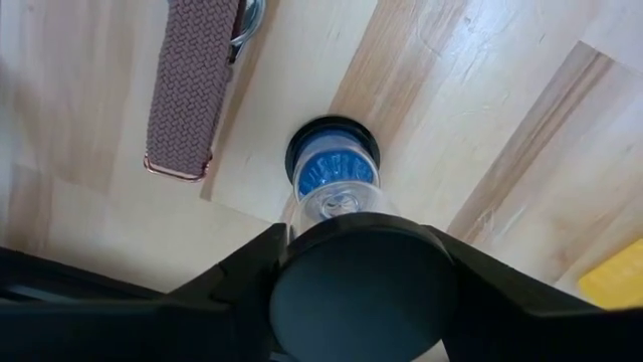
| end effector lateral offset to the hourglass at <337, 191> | Left: 0.006 m |
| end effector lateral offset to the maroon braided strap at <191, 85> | Left: 0.061 m |
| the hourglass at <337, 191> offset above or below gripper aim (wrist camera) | Up: 0.016 m |
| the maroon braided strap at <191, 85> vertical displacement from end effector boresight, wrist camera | Up: 0.046 m |
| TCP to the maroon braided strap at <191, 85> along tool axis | 0.036 m |
